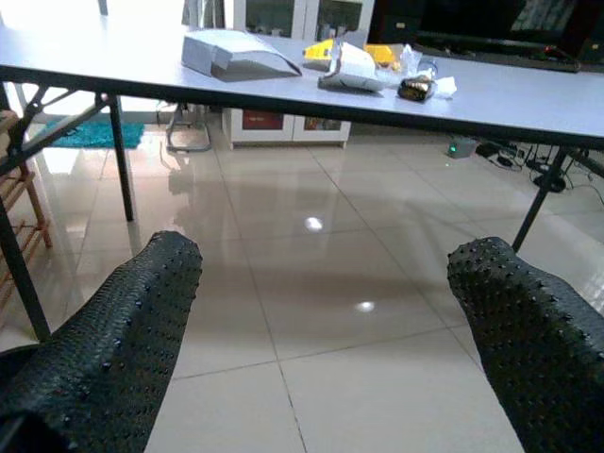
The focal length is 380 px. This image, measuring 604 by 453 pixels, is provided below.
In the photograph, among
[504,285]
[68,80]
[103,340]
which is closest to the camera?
[103,340]

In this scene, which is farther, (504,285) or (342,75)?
(342,75)

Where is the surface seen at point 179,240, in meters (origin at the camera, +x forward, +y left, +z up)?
(0.099, 0.031, -0.004)

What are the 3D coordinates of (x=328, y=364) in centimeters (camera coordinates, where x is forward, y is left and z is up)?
(98.3, -7.2, -35.9)

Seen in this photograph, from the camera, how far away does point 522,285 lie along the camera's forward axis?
78 mm

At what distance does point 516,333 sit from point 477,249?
25 millimetres

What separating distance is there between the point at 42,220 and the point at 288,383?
0.918 meters

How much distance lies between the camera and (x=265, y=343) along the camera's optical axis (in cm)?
101.8

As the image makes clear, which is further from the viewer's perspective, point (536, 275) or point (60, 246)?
point (60, 246)

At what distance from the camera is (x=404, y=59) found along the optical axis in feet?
2.334

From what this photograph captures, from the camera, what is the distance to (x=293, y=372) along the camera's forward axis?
3.136 feet

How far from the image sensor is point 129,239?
1312 mm

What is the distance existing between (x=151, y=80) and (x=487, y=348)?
0.632 m

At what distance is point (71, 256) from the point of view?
121.8cm

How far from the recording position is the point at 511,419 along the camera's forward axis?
76 millimetres

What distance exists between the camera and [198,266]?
4.26 inches

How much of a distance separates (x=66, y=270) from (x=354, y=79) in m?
1.033

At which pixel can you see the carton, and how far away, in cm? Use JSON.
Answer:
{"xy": [231, 53], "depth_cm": 60.0}
